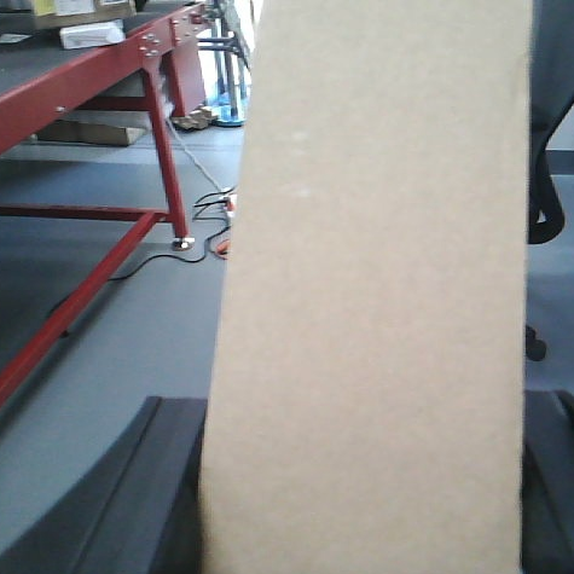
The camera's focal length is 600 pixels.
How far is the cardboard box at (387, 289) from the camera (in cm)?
8.6
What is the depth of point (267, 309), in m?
0.085
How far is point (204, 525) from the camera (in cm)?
8.2
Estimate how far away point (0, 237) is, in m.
2.312
